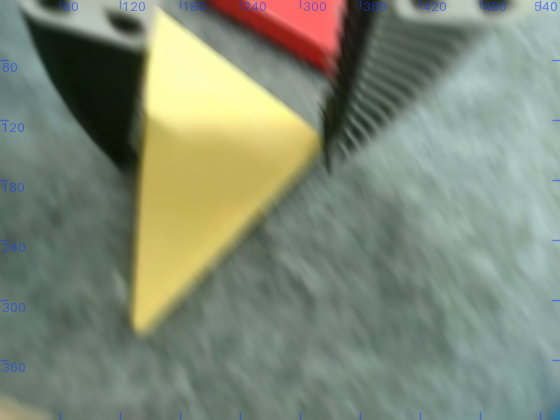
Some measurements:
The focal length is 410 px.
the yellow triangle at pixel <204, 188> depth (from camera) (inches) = 4.5
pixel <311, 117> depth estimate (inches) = 5.2
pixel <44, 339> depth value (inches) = 4.0
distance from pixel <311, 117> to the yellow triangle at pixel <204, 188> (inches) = 1.7
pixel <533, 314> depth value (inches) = 4.7
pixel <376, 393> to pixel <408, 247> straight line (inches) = 1.6
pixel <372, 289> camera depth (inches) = 4.5
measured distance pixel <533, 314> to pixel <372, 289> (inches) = 1.9
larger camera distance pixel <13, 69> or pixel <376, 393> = pixel <13, 69>
